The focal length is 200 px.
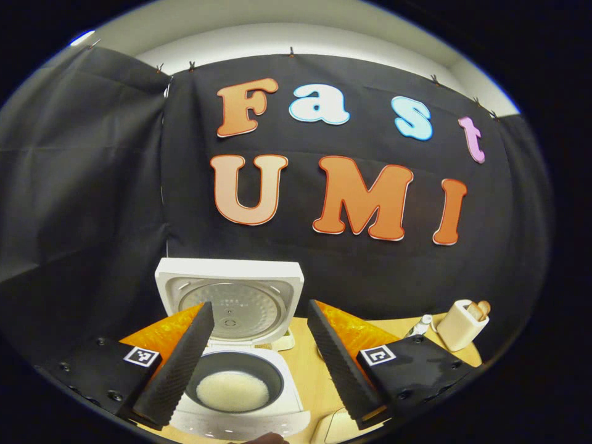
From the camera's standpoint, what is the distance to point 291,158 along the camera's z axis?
0.702 metres

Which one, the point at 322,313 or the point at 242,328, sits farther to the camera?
the point at 242,328

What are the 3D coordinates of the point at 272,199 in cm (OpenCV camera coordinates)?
(-8.7, -9.8, 74.3)

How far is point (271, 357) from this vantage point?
0.333 m

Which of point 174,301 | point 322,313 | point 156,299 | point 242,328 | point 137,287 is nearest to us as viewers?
point 322,313

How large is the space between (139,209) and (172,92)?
0.767 m

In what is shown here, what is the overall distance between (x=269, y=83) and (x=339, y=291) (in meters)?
1.042

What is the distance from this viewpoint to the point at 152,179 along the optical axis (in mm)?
728

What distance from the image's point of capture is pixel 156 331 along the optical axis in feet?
0.253

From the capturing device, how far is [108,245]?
1.578 feet

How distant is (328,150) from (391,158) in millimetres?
242

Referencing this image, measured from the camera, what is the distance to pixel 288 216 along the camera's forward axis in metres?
0.740

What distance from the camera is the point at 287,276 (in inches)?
11.10

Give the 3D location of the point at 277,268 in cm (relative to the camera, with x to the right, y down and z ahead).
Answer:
(-2.8, 8.2, 29.7)

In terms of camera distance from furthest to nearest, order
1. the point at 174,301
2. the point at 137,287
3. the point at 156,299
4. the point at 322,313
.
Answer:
the point at 156,299, the point at 137,287, the point at 174,301, the point at 322,313

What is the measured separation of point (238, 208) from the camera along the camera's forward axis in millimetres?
780

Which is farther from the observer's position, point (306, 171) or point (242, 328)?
point (306, 171)

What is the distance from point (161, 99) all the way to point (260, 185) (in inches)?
32.15

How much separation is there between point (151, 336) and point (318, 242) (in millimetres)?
680

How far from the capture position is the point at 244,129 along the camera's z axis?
0.713m

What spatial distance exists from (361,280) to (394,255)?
0.168 metres

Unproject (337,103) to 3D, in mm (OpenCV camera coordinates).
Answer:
(191, -525, 639)

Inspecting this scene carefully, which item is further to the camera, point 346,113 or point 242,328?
point 346,113
